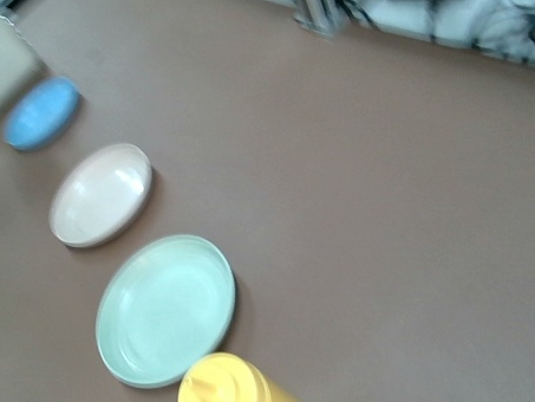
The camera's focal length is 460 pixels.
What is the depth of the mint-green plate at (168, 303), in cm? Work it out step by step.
Physical span ≈ 19.6 cm
Edges: (103, 361), (226, 258)
Span in pixels = √((226 − 103)² + (361 − 258)²) = 160 px
Distance from the camera = focal length × physical span ÷ span in pixels = 460 × 19.6 ÷ 160 = 56.4 cm
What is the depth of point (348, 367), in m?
0.445
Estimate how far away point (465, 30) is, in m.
0.580
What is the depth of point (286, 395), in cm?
36.6
